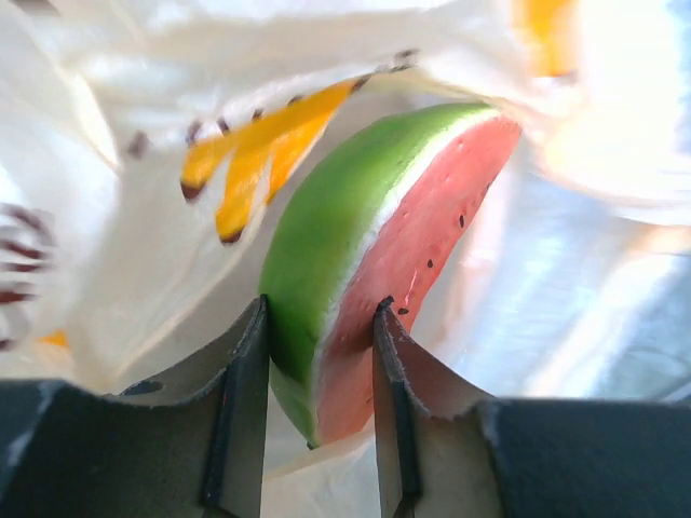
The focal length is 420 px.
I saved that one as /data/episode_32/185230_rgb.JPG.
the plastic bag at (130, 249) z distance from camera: 19.7 centimetres
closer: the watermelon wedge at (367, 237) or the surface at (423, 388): The surface at (423, 388)
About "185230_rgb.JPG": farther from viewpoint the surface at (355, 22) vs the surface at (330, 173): The surface at (355, 22)
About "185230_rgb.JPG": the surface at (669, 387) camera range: 36.2 centimetres
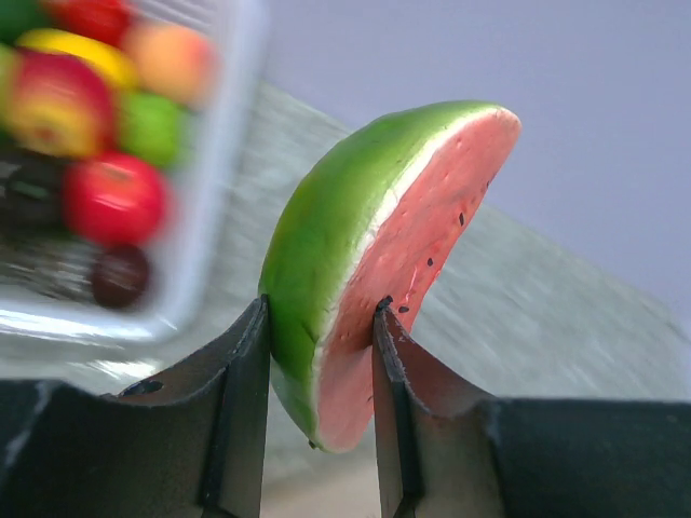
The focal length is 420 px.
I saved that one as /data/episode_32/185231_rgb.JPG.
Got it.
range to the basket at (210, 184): 33.1 centimetres
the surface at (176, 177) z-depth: 39.0 centimetres
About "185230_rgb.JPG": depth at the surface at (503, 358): 28.8 centimetres
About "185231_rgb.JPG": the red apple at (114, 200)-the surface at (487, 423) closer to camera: The surface at (487, 423)
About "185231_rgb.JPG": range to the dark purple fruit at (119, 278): 31.9 centimetres
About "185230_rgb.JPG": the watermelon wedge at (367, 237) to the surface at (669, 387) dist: 38.8 centimetres
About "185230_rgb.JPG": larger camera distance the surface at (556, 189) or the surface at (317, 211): The surface at (556, 189)
